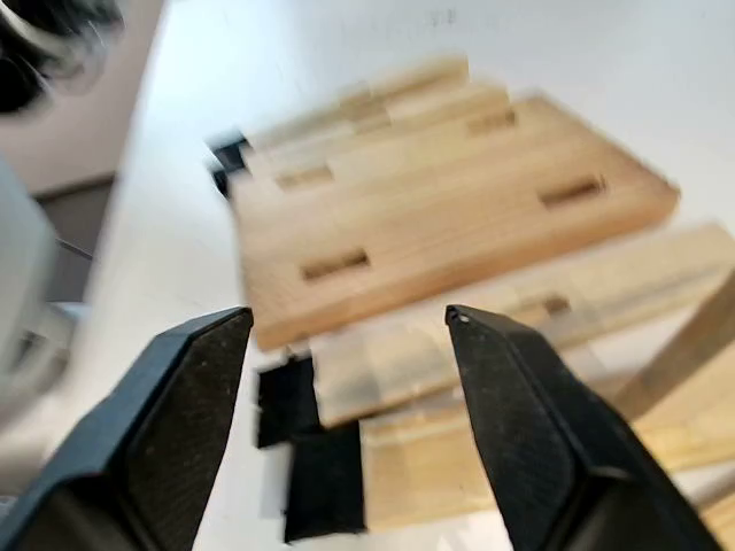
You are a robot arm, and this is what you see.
Quick one: how much further out is point (x=248, y=161) than point (x=177, y=408)? 18.0 cm
closer to camera: point (x=265, y=319) or point (x=513, y=188)? Point (x=265, y=319)
Quick one: depth of point (x=289, y=340)? 16.0 cm
Of point (x=346, y=388) and point (x=265, y=136), which has the smaller depth? Point (x=346, y=388)
I want to know how far point (x=248, y=161) is from point (x=265, y=319). 14.0 cm
Length of the straight line joining point (x=513, y=188) and point (x=346, y=388)? 13.5 cm
